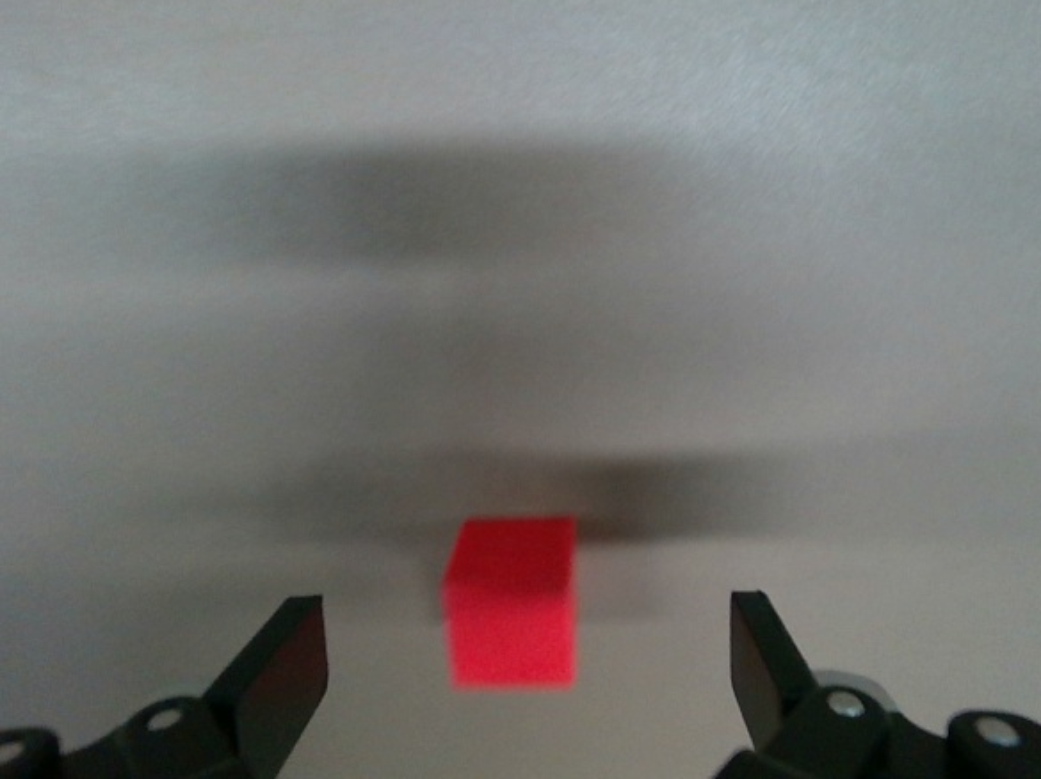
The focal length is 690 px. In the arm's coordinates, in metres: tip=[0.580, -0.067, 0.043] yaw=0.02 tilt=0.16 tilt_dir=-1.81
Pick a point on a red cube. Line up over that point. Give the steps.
Red cube: at (508, 584)
Spot straight below the gripper: (543, 504)
Error right in the picture ~ -0.007 m
Error up in the picture ~ -0.009 m
Picture right, in the arm's axes = (cos(yaw), sin(yaw)) = (cos(0.02), sin(0.02)) = (1.000, 0.020)
Picture up, in the arm's axes = (-sin(yaw), cos(yaw)) = (-0.020, 1.000)
Move = error right * picture right + error up * picture up = -0.007 * (1.000, 0.020) + (-0.009) * (-0.020, 1.000) = (-0.007, -0.009) m
New position = tip + move = (0.580, -0.067) + (-0.007, -0.009) = (0.573, -0.076) m
Length of the move = sqrt((-0.007)**2 + (-0.009)**2) = 0.011 m
Lined up before the move (within 0.02 m)? 0.011 < 0.02, so yes
